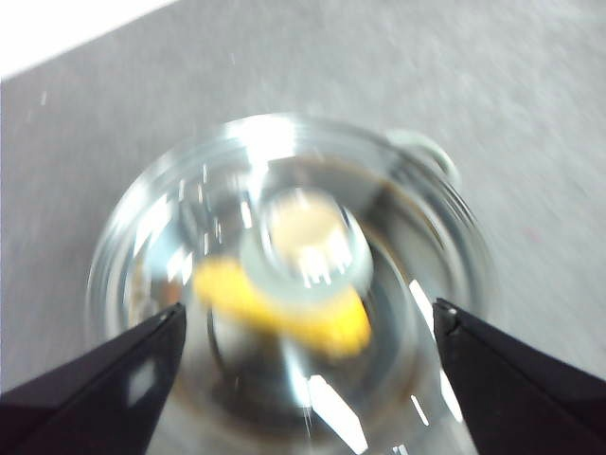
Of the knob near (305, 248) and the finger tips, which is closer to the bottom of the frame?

The finger tips are nearer the bottom of the frame than the knob near (305, 248).

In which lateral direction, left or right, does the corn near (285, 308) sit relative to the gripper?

Left, that's it.

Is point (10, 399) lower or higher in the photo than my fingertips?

Point (10, 399) is lower in the photo.

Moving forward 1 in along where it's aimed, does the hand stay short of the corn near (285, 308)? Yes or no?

Yes

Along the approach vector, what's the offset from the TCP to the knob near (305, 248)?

I'd say 8.0 cm.

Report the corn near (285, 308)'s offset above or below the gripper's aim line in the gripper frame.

It's 4.8 cm down in the gripper's frame.

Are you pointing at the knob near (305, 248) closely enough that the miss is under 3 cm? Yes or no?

Yes

